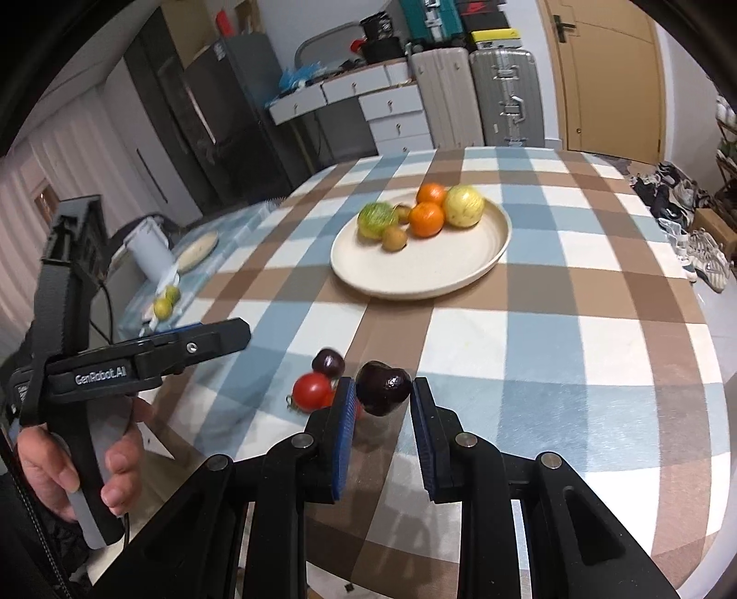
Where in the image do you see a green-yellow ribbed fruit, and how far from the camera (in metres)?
(377,220), 0.324 metres

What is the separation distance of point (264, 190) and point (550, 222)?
96.72 inches

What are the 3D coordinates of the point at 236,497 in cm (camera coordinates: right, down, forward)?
(-4.1, 5.1, 6.1)

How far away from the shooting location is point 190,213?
2648mm

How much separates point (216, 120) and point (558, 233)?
2.603 m

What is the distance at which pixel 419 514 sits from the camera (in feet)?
0.491

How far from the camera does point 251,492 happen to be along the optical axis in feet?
0.204

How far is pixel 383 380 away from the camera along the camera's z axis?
129 mm

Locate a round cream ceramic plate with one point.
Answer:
(461, 272)

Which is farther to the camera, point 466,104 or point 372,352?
point 466,104

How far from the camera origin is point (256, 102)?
1.478 metres

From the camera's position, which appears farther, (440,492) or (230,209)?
(230,209)

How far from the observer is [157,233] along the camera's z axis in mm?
886

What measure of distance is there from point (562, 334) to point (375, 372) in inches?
6.66

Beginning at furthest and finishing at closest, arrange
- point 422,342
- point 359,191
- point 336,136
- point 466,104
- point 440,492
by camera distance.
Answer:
point 336,136 → point 466,104 → point 359,191 → point 422,342 → point 440,492

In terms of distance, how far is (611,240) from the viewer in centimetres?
24.9

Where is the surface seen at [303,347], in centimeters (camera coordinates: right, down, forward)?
(-7.8, 2.9, 27.6)

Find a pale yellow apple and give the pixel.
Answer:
(464, 206)

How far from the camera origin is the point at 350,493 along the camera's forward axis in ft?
0.559

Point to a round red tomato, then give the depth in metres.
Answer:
(310, 390), 0.206 metres

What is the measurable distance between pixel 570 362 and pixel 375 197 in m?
0.406
